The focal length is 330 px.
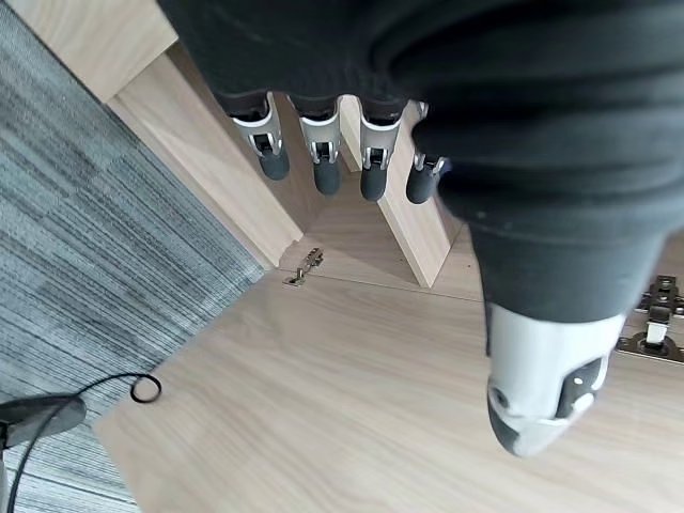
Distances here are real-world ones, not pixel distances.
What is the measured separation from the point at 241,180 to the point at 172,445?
1.645 ft

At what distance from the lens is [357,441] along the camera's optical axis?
44.9 centimetres

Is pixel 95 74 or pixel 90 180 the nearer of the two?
pixel 95 74

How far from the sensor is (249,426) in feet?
1.767

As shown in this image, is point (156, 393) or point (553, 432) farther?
point (156, 393)

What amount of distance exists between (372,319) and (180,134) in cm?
44.5

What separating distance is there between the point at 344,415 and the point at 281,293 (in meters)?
0.295

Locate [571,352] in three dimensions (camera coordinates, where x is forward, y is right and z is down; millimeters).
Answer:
(68, 45, 16)

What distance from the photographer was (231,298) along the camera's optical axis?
746mm

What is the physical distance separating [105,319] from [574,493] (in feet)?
2.301

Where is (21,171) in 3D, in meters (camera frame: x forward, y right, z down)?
(0.481, -0.473, -0.150)

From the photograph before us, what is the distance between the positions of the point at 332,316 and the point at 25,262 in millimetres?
469

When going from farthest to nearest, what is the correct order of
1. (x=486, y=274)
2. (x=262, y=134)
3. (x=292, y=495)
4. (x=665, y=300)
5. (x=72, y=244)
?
(x=72, y=244), (x=292, y=495), (x=665, y=300), (x=262, y=134), (x=486, y=274)

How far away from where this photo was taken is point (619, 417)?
33.1cm

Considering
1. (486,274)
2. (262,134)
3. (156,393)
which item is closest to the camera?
(486,274)

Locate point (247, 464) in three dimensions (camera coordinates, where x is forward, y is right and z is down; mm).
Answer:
(496, -150, 280)

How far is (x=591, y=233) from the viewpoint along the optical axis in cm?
5.1

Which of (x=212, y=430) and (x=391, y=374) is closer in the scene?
(x=391, y=374)

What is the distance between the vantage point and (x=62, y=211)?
0.521 metres

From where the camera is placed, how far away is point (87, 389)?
1.868ft

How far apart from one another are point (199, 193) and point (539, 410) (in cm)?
66.1

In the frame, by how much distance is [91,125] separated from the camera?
529 mm

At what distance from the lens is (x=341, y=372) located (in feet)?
1.687
